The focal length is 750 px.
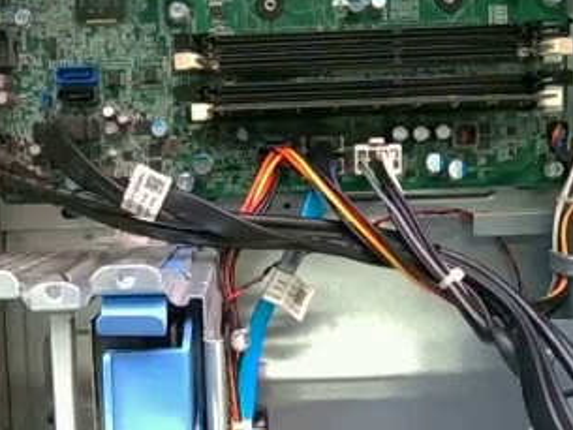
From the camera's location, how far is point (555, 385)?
0.789 ft

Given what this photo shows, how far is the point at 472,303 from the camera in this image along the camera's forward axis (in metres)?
0.268

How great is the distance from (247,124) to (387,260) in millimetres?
88

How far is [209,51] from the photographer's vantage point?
0.989 ft

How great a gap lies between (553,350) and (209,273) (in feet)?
0.393

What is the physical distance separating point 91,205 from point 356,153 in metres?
0.106

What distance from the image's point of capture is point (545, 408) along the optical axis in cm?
23.4

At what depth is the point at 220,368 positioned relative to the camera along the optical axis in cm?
19.3

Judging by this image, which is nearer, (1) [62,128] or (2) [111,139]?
(1) [62,128]

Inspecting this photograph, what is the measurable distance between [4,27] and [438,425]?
0.860 feet

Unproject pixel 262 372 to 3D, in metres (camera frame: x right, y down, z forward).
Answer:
(-0.012, 0.073, 0.341)

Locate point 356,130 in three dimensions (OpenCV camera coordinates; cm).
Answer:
(2.9, -3.5, 31.6)

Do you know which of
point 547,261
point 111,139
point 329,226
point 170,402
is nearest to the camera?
point 170,402

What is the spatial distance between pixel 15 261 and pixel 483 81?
7.89 inches

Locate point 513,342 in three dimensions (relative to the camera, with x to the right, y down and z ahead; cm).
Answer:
(7.8, 4.4, 26.2)

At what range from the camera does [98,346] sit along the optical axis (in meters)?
0.182

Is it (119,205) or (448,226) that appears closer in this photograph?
(119,205)

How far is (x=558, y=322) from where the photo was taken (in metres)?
0.290

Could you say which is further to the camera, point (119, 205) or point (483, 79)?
point (483, 79)

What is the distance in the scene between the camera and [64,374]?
0.182 metres

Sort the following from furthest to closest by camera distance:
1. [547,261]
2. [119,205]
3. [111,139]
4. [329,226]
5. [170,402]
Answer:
[547,261]
[111,139]
[329,226]
[119,205]
[170,402]

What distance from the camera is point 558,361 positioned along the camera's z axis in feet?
0.845
